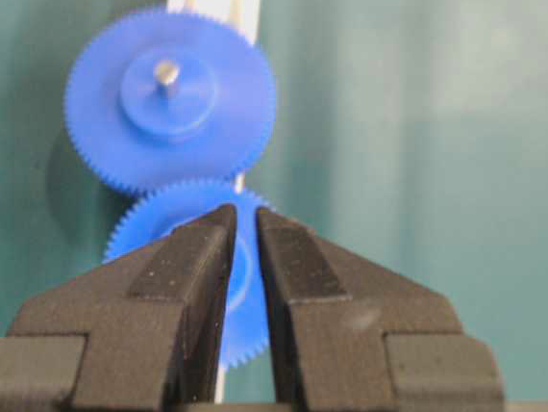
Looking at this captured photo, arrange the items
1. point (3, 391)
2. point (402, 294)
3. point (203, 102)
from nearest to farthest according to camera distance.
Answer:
point (3, 391) → point (402, 294) → point (203, 102)

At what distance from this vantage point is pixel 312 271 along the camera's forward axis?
11.0 centimetres

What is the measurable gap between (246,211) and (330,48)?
0.543 feet

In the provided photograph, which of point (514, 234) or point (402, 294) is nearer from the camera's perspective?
point (402, 294)

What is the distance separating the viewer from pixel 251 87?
0.344m

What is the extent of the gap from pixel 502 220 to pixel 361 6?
176 mm

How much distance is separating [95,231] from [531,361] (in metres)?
0.272

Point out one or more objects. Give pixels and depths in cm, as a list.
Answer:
- small gear (147, 227): 30.6 cm

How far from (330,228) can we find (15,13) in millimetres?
262

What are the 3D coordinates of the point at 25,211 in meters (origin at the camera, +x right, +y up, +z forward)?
(-0.156, -0.003, 0.380)

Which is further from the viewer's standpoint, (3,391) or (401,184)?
(401,184)

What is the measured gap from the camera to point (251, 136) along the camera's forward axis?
340 mm

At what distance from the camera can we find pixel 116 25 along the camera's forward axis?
1.150ft

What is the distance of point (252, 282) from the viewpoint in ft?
0.985

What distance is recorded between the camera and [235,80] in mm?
344

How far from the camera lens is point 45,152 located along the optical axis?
0.392m

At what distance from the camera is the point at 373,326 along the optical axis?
9.1cm

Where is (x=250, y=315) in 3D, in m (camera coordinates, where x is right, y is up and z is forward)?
(-0.011, -0.053, 0.299)
